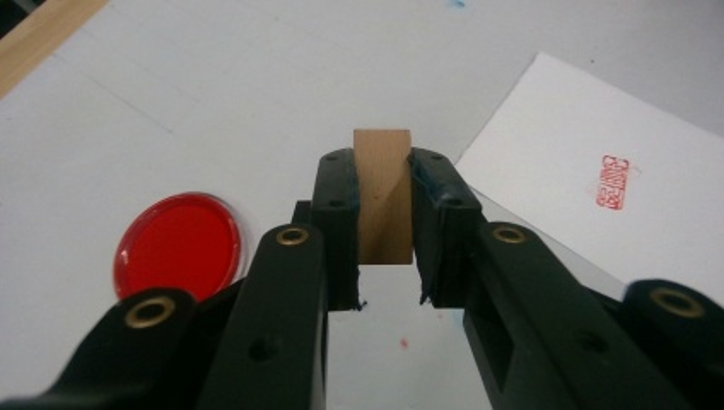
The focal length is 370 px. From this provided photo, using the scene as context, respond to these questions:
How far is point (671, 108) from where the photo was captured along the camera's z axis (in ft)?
0.715

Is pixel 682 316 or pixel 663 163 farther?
pixel 663 163

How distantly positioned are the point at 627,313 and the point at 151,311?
82 mm

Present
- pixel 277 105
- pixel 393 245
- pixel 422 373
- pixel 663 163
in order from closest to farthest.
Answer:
pixel 393 245 → pixel 422 373 → pixel 663 163 → pixel 277 105

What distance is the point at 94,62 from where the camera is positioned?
0.298m

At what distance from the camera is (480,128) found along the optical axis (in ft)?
0.753

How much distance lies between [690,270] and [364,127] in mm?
193

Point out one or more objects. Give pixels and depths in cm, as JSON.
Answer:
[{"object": "paper", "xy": [598, 171], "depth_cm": 21.0}]

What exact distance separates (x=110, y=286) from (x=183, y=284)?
0.195 ft

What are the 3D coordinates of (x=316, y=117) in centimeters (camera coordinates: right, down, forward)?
(-3.1, -6.0, 25.0)

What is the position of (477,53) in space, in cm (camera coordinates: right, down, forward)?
(7.8, -10.3, 25.1)

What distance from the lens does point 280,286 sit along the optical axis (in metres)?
0.063

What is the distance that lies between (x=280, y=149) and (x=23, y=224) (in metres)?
0.185

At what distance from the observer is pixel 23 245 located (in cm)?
24.5

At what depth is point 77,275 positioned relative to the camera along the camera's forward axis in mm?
231

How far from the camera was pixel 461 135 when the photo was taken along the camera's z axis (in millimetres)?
230

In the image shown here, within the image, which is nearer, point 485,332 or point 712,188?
point 485,332

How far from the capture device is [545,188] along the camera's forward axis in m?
0.211
